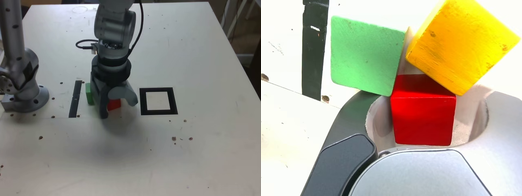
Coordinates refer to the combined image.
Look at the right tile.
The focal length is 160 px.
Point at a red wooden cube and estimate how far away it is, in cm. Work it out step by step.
Location: (423, 120)
Edges: (391, 108), (454, 111)
Apparent span = sqrt((454 - 391)**2 + (111 - 108)**2) = 63 px
Physical span ~ 3.9 cm
Depth = focal length * physical span / apparent span = 160 * 3.9 / 63 = 9.9 cm
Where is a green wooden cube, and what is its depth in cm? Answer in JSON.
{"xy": [364, 55], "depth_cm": 8.8}
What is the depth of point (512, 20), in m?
0.104
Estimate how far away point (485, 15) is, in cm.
6.9
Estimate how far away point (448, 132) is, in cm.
10.6
